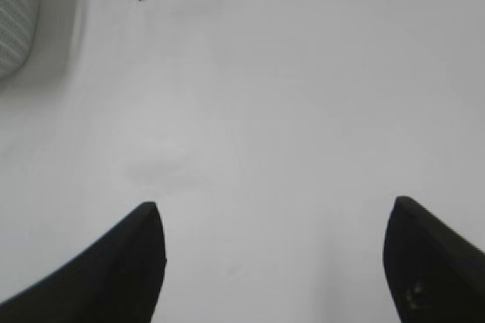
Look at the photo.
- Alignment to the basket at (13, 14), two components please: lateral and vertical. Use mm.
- 201 millimetres left / 28 millimetres up
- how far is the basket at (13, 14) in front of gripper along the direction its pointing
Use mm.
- about 256 millimetres
